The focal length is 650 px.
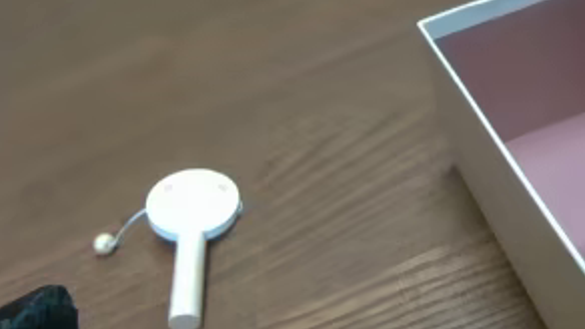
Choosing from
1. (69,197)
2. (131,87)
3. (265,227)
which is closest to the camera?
(265,227)

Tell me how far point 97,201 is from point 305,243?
0.525 ft

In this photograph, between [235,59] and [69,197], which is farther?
[235,59]

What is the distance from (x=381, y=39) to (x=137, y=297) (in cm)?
24.0

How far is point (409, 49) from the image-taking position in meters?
0.448

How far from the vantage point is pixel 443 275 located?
29.8cm

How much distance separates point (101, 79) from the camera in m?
0.574

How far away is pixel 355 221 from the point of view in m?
0.344

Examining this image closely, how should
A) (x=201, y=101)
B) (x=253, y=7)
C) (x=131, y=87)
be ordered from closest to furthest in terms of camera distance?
(x=201, y=101), (x=131, y=87), (x=253, y=7)

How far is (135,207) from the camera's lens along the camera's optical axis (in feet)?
1.382

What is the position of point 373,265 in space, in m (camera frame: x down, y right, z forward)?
(0.048, 0.040, 0.318)

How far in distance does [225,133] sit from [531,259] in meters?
0.259

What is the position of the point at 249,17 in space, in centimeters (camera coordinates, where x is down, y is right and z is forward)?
(-12.9, -3.7, 57.4)

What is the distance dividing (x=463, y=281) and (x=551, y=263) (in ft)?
0.295

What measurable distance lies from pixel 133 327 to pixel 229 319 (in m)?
0.053

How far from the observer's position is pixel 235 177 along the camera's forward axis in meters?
0.409

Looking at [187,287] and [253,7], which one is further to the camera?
[253,7]

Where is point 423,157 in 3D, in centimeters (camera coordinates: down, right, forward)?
(-0.4, 7.4, 36.2)

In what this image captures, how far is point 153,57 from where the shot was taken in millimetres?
576

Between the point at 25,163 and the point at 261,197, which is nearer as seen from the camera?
the point at 261,197

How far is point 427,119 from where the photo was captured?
384mm

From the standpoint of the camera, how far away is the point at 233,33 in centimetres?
56.0

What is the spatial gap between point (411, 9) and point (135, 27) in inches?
10.13
